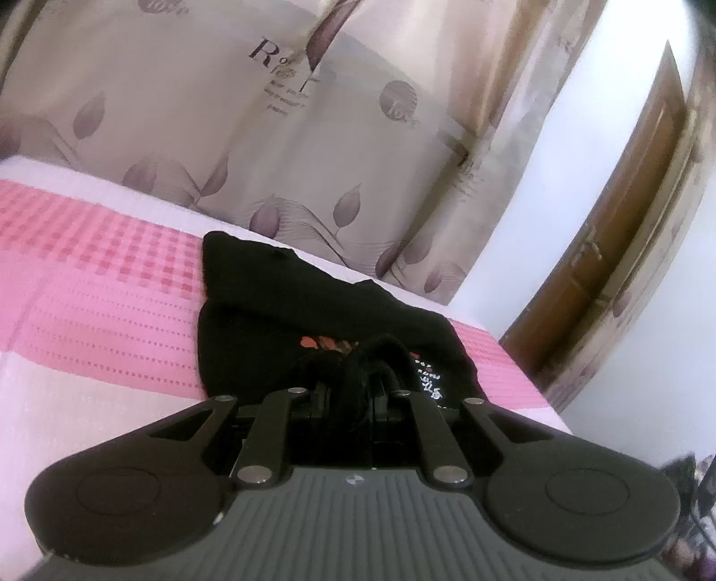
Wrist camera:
camera-to-beige curtain at 268,134 distance (meters): 0.473
direct distance the small black garment at 277,304–the beige curtain at 268,134 (meters): 0.284
depth to point 625,212 (meters): 1.006
depth to point 462,124 (meters): 0.579
camera-to-brown wooden door at 626,232 distance (meters): 1.087
point 467,551 to the brown wooden door at 626,232 dist (meters): 1.605
point 615,352 camera depth (meters): 1.343
